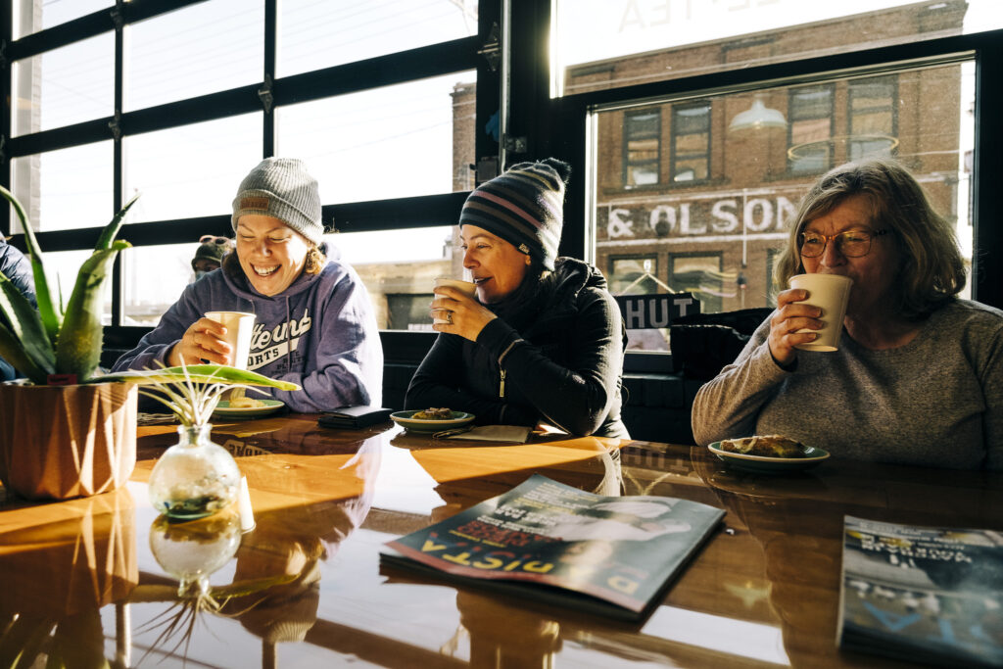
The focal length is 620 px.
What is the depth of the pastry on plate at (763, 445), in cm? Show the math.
Endpoints: (719, 447), (806, 447)
True span ≈ 14.1 cm
Span in the image = 806 − 719 = 87 px
Depth = focal length × true span / span in the image = 620 × 14.1 / 87 = 100.5 cm
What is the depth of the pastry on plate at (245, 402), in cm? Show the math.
Endpoints: (228, 403), (262, 403)
True span ≈ 8.4 cm
Span in the image = 262 − 228 = 34 px
Depth = focal length × true span / span in the image = 620 × 8.4 / 34 = 153.2 cm
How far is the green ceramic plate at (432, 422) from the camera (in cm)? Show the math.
Endpoints: (391, 419), (474, 418)
True span ≈ 17.9 cm
Span in the image = √((474 − 391)² + (419 − 418)²) = 83 px
Depth = focal length × true span / span in the image = 620 × 17.9 / 83 = 133.7 cm
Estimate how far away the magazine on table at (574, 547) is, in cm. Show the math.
Endpoints: (382, 556), (724, 511)
True span ≈ 34.7 cm
Span in the image = √((724 − 382)² + (556 − 511)²) = 345 px
Depth = focal length × true span / span in the image = 620 × 34.7 / 345 = 62.4 cm
